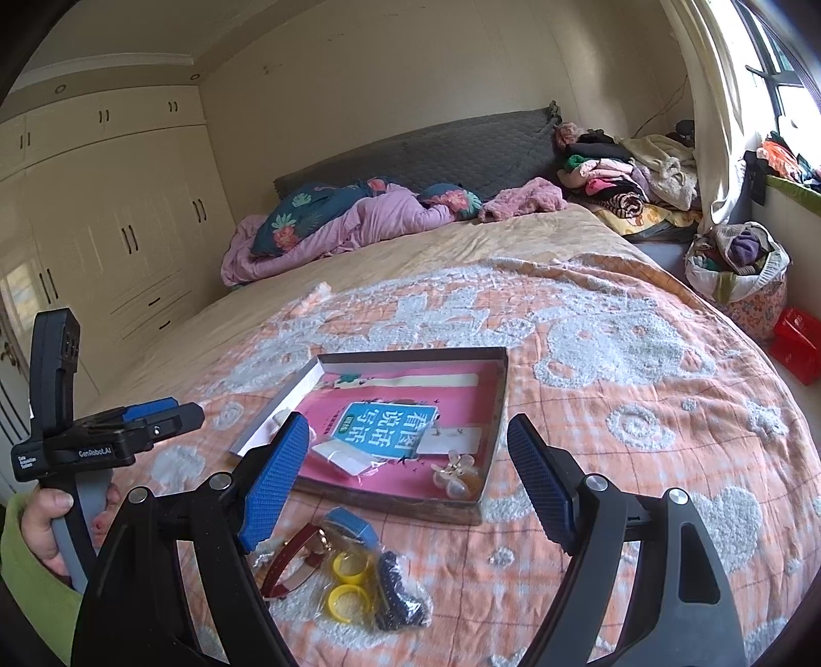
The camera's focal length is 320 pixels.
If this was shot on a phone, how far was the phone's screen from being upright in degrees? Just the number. 26
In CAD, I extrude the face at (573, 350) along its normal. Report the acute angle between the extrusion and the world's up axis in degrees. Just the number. 0
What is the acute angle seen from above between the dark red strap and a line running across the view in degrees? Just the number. 57
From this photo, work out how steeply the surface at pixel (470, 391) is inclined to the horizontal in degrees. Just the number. 2
